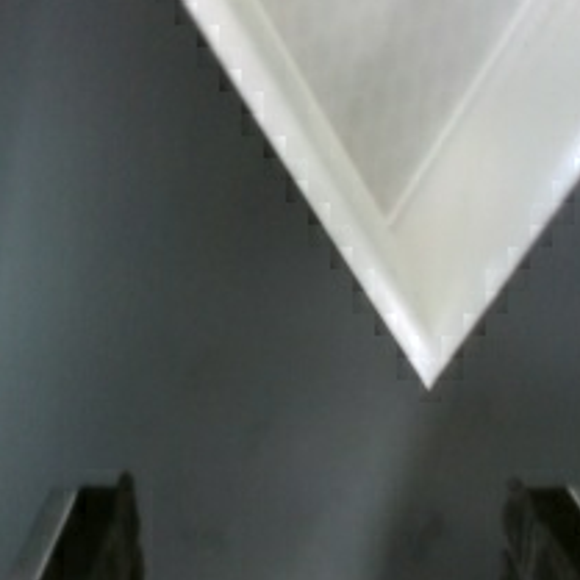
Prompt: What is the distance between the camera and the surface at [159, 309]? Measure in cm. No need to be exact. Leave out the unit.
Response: 14

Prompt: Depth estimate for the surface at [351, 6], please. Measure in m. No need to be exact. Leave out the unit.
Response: 0.12

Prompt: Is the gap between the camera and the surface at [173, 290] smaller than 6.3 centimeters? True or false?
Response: False

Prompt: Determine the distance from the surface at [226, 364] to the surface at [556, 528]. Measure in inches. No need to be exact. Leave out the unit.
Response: 4

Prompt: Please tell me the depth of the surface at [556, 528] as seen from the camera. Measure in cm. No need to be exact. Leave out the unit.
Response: 7

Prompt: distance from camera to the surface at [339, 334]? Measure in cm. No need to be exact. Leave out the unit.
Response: 14

